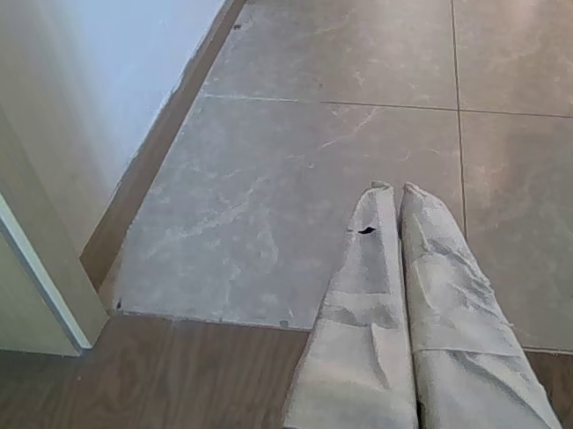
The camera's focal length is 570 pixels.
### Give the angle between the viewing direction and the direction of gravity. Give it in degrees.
46°

